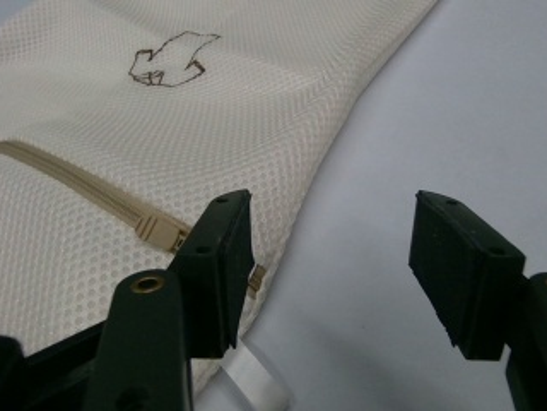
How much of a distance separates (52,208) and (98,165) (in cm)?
2.9

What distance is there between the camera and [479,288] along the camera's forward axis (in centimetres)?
7.1

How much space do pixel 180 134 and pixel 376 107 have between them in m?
0.12

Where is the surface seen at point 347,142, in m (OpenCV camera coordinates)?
(0.041, -0.034, 0.202)

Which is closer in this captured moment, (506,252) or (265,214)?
(506,252)

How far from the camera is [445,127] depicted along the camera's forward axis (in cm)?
19.9

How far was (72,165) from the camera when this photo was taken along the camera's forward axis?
19.2 centimetres

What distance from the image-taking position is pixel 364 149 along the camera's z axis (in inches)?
7.79

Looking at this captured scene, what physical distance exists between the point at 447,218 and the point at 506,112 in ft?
0.52

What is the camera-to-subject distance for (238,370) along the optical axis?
13.7 cm

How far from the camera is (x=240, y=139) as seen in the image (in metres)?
0.20

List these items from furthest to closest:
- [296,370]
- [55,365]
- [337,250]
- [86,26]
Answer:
[86,26] > [337,250] > [296,370] > [55,365]

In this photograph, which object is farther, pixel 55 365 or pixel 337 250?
pixel 337 250

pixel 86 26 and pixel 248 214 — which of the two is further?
pixel 86 26

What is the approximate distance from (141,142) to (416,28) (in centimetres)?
20.4

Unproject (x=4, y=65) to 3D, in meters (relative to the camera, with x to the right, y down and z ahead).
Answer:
(-0.198, -0.103, 0.287)

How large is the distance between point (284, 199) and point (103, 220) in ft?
0.26

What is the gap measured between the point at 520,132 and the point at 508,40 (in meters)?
0.09

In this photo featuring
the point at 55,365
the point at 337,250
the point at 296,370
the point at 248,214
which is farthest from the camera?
the point at 337,250

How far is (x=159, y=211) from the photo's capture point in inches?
6.51

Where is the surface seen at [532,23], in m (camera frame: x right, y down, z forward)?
(0.181, -0.127, 0.245)

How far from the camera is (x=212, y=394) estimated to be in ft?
0.45

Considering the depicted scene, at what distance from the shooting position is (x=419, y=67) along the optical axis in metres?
0.23
